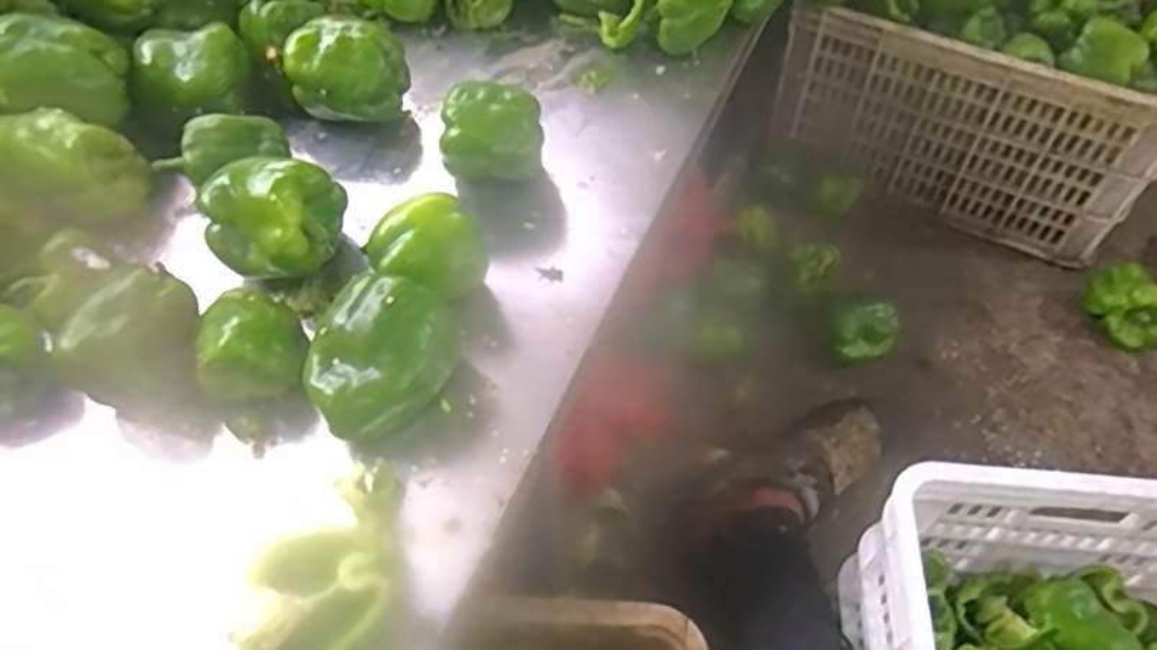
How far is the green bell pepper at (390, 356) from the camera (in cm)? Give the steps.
Endpoints: (369, 270), (369, 441)
True span ≈ 12.0 cm
Span in the image = 441 - 270 = 171 px
Focal length ≈ 810 px
Distance = focal length · true span / span in the image = 810 · 12.0 / 171 = 56.8 cm
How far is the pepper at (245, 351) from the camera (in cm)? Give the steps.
Endpoints: (195, 344), (309, 344)
True span ≈ 8.3 cm
Span in the image = 309 - 195 = 114 px
Distance = focal length · true span / span in the image = 810 · 8.3 / 114 = 59.0 cm
